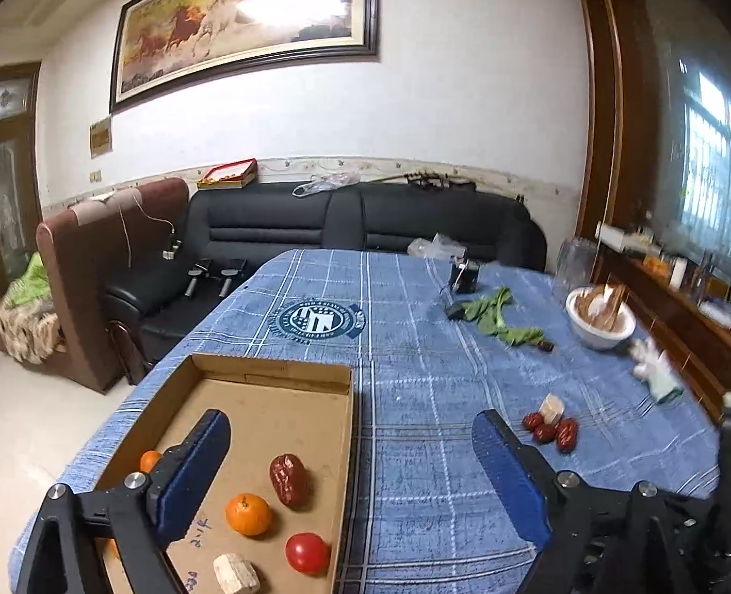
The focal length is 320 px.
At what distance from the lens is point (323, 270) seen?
67.8 cm

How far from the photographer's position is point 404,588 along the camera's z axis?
15.4 centimetres

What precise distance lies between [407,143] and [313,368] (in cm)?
145.7

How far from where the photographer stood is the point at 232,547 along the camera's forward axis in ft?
0.546

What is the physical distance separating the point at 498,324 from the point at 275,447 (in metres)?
0.405

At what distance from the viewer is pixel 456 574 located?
163mm

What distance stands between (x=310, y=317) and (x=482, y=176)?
1.368m

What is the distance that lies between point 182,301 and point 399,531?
4.400 feet

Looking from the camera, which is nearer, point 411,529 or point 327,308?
point 411,529

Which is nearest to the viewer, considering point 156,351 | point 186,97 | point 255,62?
point 156,351

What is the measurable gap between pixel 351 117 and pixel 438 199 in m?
0.622

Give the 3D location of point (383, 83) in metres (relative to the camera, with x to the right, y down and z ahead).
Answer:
(0.100, -1.091, 1.355)

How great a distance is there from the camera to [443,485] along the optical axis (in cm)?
24.4

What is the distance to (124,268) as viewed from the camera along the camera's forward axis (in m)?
1.211

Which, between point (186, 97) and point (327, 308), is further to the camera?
point (186, 97)

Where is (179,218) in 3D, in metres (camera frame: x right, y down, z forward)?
(-1.043, -0.465, 1.538)

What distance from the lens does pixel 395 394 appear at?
35.4 centimetres

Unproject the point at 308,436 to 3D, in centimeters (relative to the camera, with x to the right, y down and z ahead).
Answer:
(-5.5, 13.6, 28.6)

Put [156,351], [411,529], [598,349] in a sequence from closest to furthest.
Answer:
[411,529]
[598,349]
[156,351]

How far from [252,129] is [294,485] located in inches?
70.10

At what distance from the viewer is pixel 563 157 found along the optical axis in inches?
54.13

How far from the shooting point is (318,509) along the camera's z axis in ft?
0.693

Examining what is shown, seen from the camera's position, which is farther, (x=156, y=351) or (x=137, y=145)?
(x=137, y=145)
